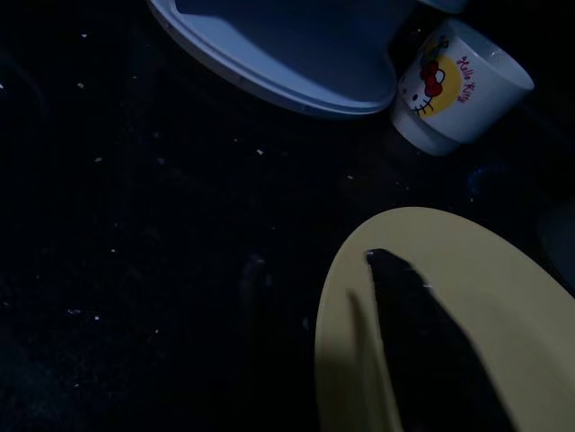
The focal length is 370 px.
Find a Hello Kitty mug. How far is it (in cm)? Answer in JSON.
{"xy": [462, 83], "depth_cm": 25.9}
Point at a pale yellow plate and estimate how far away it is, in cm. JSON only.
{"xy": [516, 312], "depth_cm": 19.6}
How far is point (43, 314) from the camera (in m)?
0.122
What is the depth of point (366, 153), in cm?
27.3
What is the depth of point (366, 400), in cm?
10.6
